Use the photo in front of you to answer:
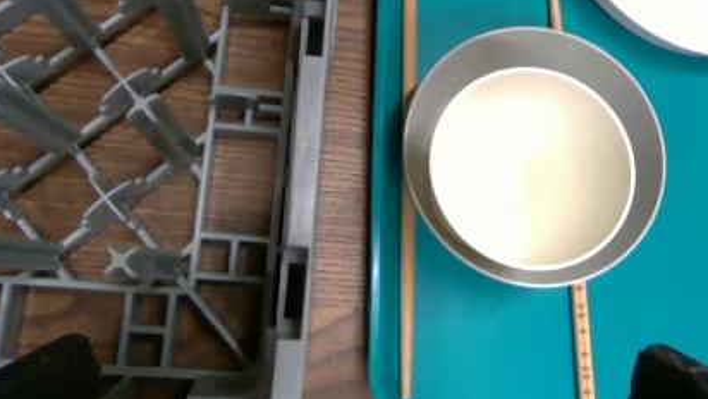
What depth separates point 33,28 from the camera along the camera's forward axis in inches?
11.00

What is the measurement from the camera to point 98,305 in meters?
0.265

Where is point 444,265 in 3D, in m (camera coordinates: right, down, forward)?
(0.046, 0.033, 0.287)

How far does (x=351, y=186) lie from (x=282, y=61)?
0.075 metres

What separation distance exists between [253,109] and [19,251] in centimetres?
11.6

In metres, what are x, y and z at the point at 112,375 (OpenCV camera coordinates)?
(-0.104, 0.076, 0.248)

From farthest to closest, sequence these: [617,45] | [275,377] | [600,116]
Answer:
[617,45], [600,116], [275,377]

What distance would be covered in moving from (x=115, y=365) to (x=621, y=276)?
0.833ft

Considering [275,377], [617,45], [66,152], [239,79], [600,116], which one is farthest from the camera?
[617,45]

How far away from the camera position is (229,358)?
26.3 cm

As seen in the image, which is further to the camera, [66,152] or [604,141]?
[66,152]

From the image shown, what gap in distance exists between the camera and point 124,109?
0.868 feet

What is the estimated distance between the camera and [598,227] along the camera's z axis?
0.205 meters

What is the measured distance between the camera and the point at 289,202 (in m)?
0.183

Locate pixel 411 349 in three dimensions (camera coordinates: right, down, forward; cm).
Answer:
(2.9, 7.3, 27.8)

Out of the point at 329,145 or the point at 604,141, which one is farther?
the point at 329,145

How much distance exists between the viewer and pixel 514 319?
28.8 centimetres

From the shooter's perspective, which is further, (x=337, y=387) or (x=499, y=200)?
(x=337, y=387)

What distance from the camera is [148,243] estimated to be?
0.257 m

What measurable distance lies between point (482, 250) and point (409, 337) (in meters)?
0.095

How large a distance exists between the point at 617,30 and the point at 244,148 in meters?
0.225

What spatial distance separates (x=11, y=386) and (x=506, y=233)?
0.163 metres

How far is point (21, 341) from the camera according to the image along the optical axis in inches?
10.26
